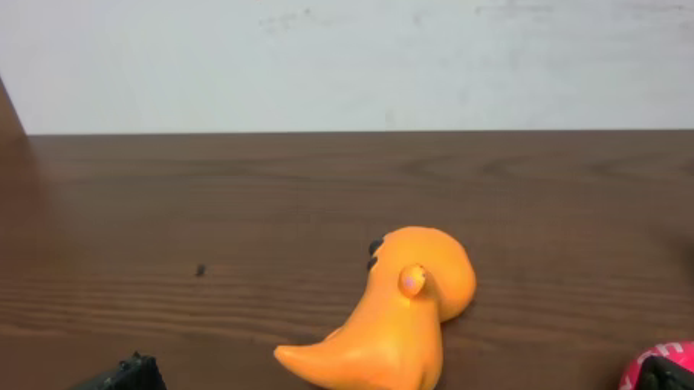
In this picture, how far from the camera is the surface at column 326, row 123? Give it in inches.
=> The camera is 24.7 in from the surface at column 326, row 123.
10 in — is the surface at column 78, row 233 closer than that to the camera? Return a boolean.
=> false
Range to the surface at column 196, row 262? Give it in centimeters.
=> The depth is 41.7 cm.
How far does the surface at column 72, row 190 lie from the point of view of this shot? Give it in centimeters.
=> Its depth is about 54.9 cm.
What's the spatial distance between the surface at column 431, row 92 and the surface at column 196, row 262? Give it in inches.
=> My estimate is 12.9 in.
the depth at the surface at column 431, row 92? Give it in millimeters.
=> That's 581 mm.
